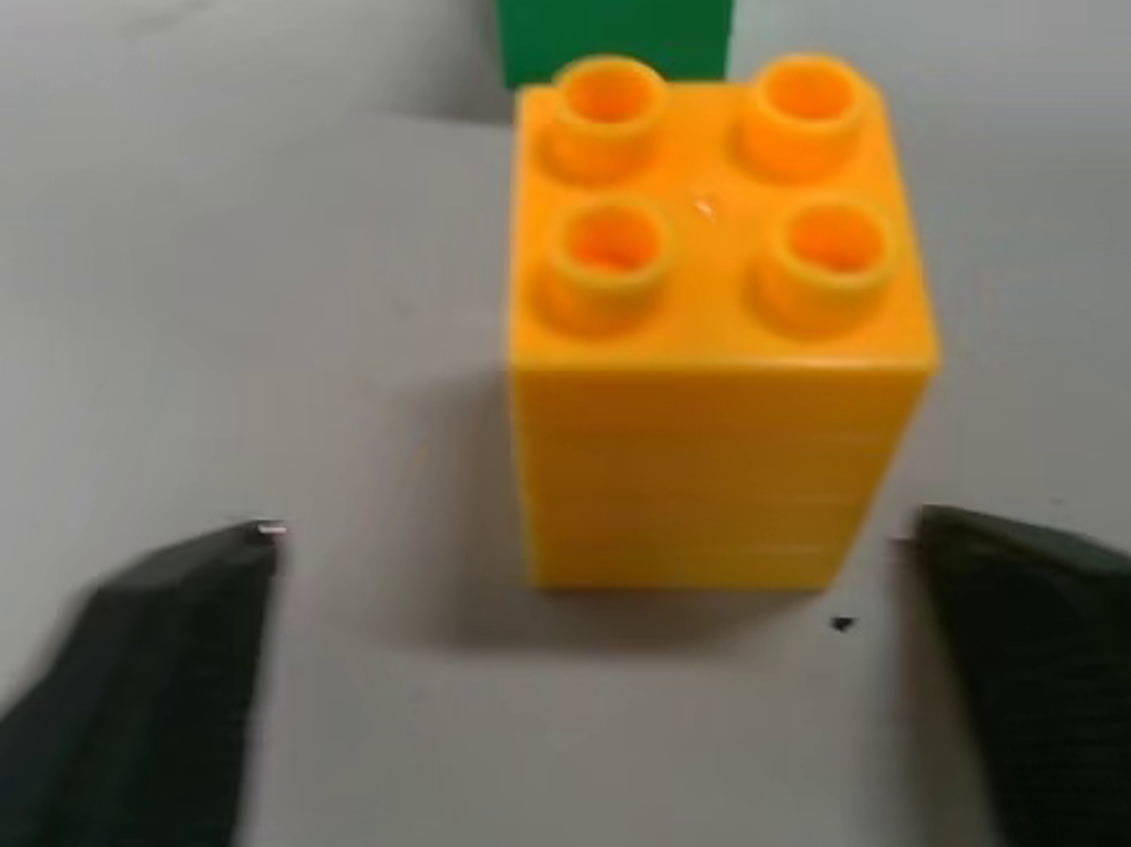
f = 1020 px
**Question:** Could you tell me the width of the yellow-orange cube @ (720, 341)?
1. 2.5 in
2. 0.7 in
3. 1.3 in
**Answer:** 3. 1.3 in

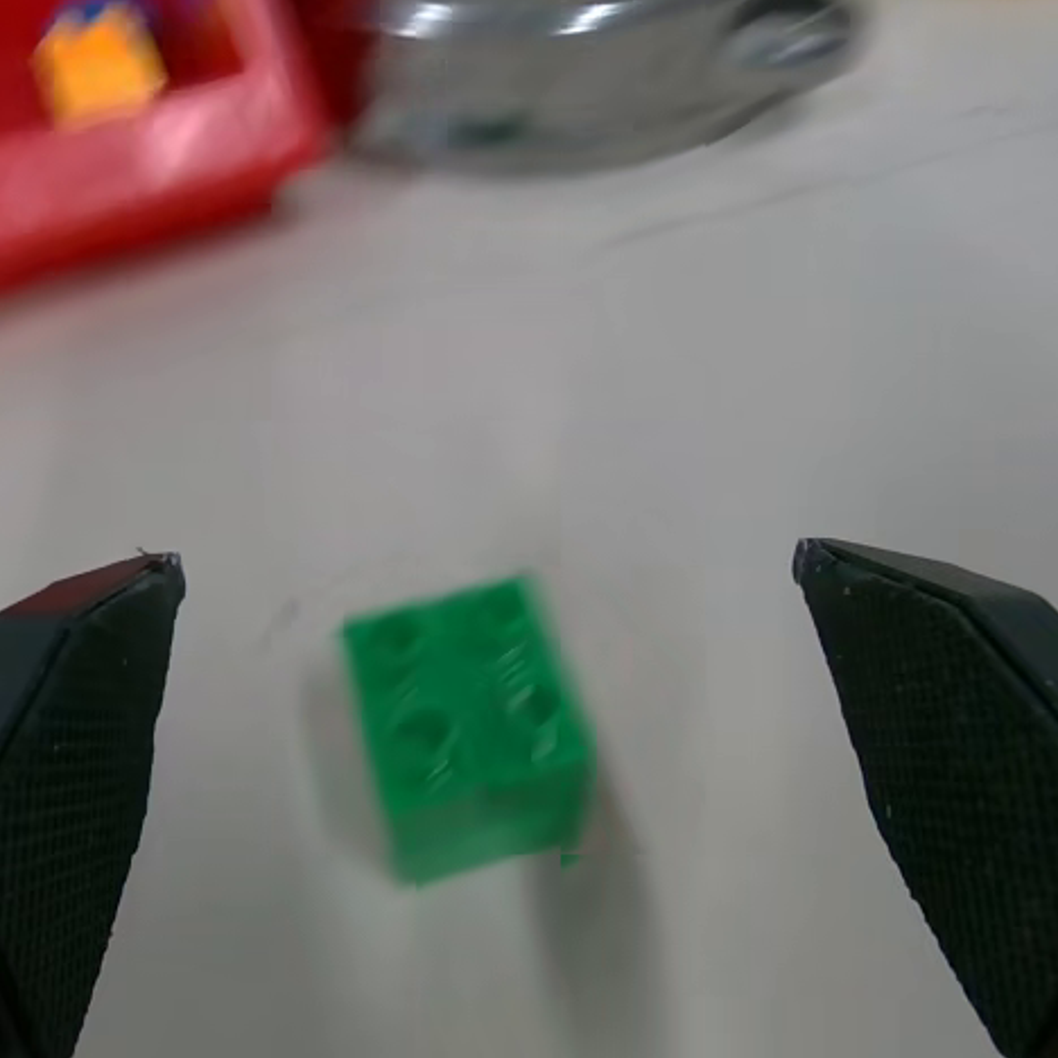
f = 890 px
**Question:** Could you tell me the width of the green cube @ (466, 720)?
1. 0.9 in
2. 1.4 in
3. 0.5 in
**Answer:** 2. 1.4 in

